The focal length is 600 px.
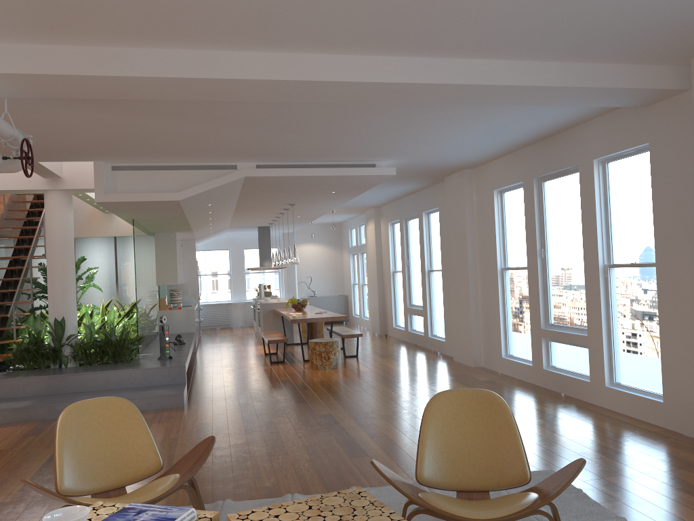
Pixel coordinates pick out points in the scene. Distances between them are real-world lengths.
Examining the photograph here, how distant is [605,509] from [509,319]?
4290 mm

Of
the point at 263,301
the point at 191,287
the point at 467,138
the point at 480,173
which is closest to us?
the point at 467,138

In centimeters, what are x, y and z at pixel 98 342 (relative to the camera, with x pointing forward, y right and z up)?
(754, -312, -103)

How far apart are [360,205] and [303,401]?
636cm

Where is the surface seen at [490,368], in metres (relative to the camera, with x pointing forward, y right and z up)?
(7.97, 1.90, -1.43)

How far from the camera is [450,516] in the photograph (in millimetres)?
2490

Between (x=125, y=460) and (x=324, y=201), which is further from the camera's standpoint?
(x=324, y=201)

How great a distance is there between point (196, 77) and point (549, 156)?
409 centimetres

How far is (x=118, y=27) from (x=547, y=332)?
17.0 ft

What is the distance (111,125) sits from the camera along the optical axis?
5.02 metres

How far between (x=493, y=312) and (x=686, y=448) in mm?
3578

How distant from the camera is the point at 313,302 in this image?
16.0 metres

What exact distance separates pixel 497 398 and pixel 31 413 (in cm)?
516

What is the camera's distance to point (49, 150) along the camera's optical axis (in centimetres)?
585

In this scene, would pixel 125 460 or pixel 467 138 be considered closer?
pixel 125 460

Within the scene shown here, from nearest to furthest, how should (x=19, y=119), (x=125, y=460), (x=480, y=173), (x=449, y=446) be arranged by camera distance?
(x=449, y=446) < (x=125, y=460) < (x=19, y=119) < (x=480, y=173)

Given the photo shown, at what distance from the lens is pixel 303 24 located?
3.38 m

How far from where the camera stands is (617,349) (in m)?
5.55

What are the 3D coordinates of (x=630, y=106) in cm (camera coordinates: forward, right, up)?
(488, 230, 125)

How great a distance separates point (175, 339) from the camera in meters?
9.32

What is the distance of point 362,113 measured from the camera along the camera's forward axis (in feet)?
16.5

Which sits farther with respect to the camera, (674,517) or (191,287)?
(191,287)

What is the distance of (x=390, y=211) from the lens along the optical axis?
476 inches
